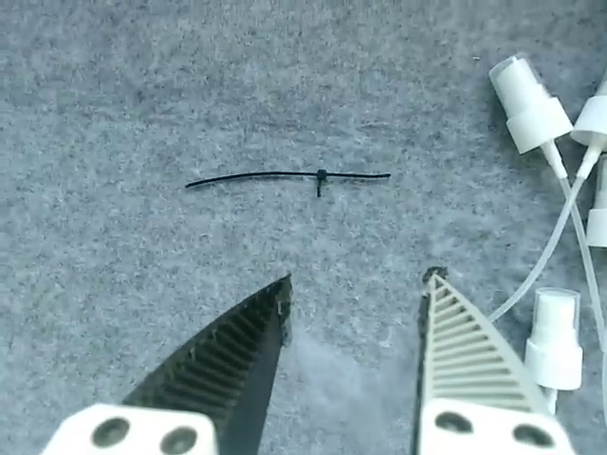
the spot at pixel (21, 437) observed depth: 274 mm
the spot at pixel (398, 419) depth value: 222 mm
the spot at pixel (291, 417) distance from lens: 235 mm
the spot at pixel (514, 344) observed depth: 209 mm
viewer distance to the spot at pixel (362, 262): 222 mm
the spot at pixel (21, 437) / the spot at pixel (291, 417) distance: 182 mm
